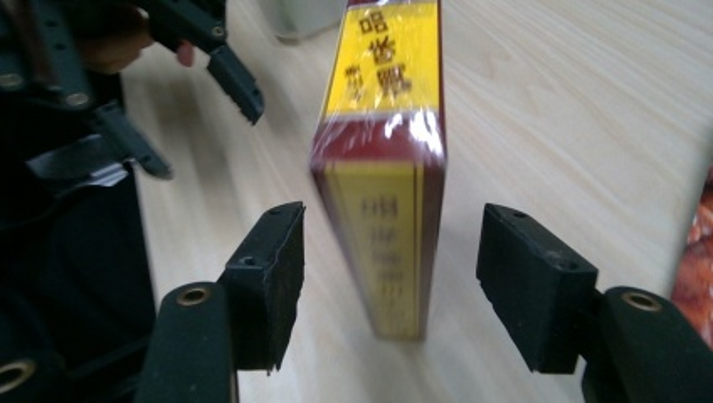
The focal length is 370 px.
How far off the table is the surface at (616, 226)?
Its height is 0.000 m.
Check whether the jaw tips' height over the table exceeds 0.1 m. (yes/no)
no
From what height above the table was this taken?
It's 0.166 m up.
